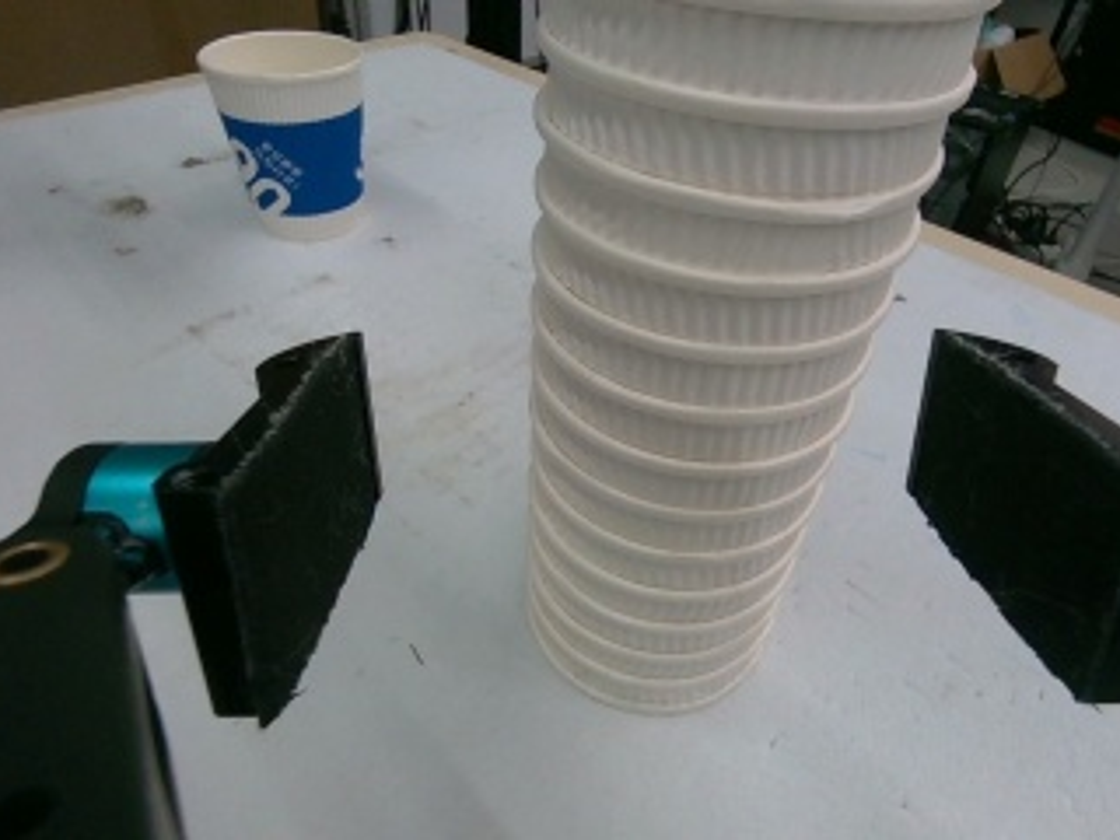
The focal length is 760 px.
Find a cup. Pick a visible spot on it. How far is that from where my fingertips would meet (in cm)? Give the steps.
Where the fingertips would meet: at (644, 463), depth ~ 11.2 cm
Cup: at (281, 78), depth ~ 35.9 cm
Forward = object depth - fingertip depth = 35.9 - 11.2 = 24.7 cm
Right of the fingertips ~ -15.2 cm
Down from the fingertips ~ -16.8 cm
Distance = sqrt(forward**2 + right**2 + down**2) = sqrt(24.7**2 + (-15.2)**2 + (-16.8)**2) = 33.5 cm
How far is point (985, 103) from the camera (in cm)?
166.5
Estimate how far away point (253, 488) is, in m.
0.077
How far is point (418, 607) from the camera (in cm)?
24.8
